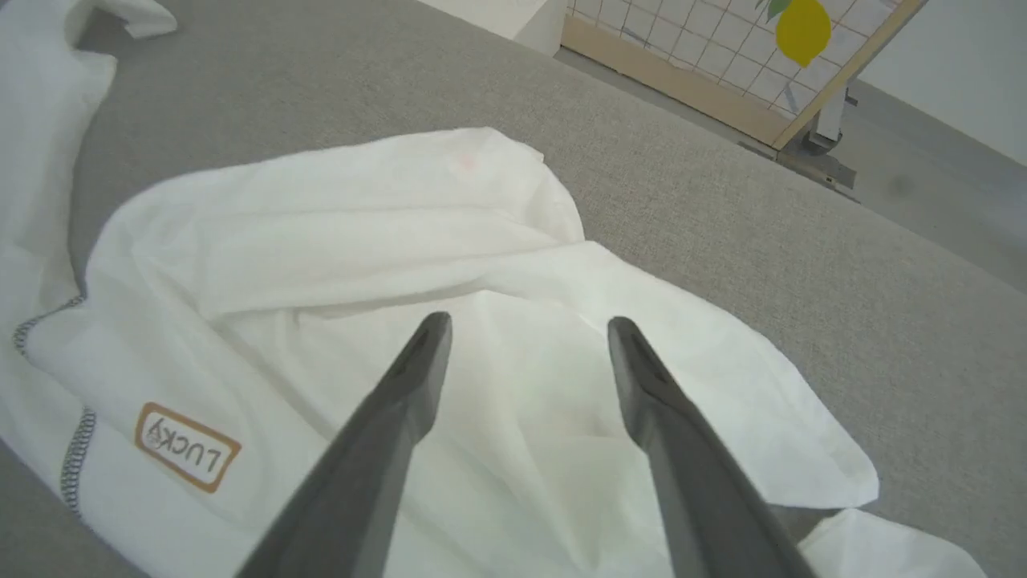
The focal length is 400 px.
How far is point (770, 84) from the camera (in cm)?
65.1
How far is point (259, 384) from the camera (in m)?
0.175
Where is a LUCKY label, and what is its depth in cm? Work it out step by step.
Pixel: (186, 447)
Endpoints: (169, 467), (195, 421)
Span in the image = √((195 - 169)² + (467 - 421)²) = 53 px
Physical span ≈ 2.2 cm
Depth = focal length × physical span / span in the image = 400 × 2.2 / 53 = 16.6 cm
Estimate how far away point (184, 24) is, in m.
0.262
